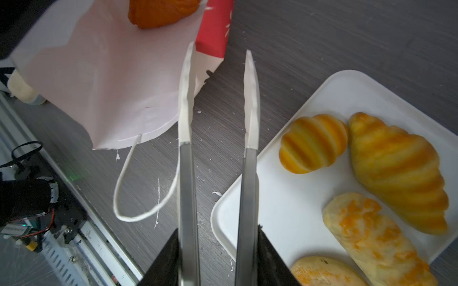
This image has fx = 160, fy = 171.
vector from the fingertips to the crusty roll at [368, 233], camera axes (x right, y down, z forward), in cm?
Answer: 16.6, 4.1, 8.1
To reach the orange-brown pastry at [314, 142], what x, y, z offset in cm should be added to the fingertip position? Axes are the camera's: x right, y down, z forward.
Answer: 11.9, -5.3, 10.4
